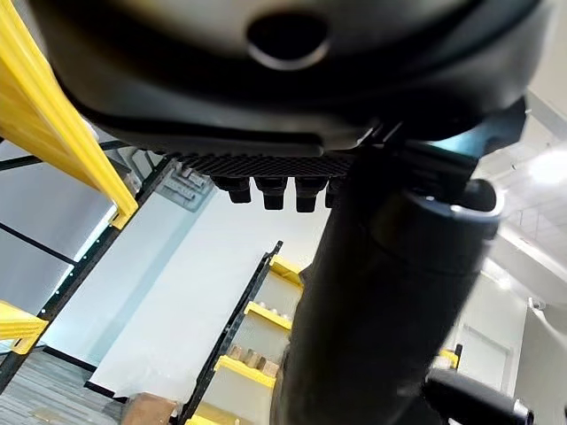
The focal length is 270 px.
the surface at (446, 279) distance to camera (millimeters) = 65
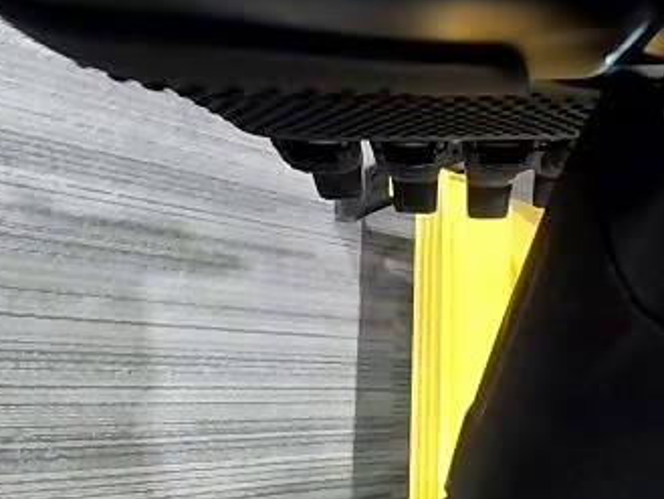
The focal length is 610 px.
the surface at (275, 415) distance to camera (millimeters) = 684
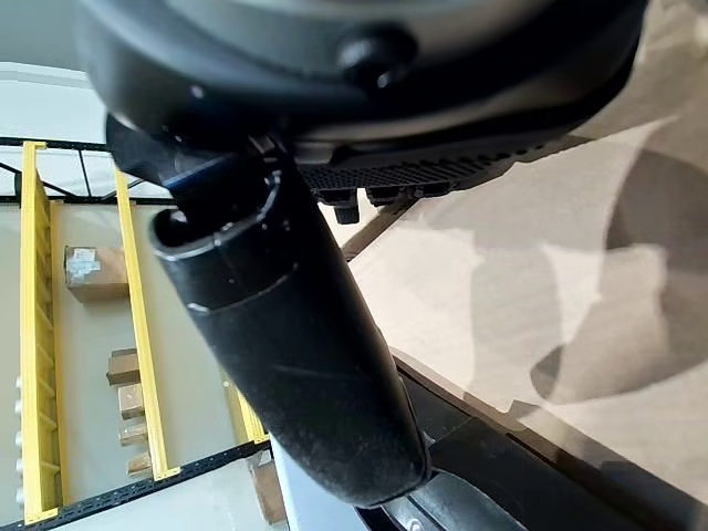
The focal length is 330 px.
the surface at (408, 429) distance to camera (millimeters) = 75
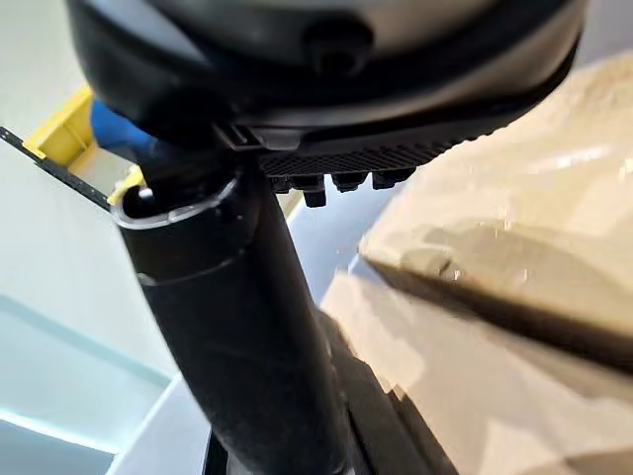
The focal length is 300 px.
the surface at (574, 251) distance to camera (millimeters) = 121
